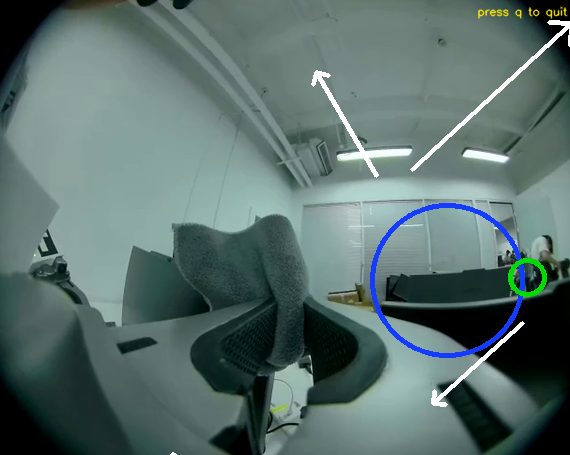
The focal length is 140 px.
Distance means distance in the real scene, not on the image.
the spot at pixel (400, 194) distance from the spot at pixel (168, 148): 3.40 m
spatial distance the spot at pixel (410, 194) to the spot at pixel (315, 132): 2.19 m
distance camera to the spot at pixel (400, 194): 2.18 m
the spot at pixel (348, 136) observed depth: 2.43 m
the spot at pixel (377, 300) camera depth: 1.98 m
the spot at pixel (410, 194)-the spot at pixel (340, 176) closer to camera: the spot at pixel (410, 194)
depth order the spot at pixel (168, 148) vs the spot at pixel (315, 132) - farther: the spot at pixel (315, 132)
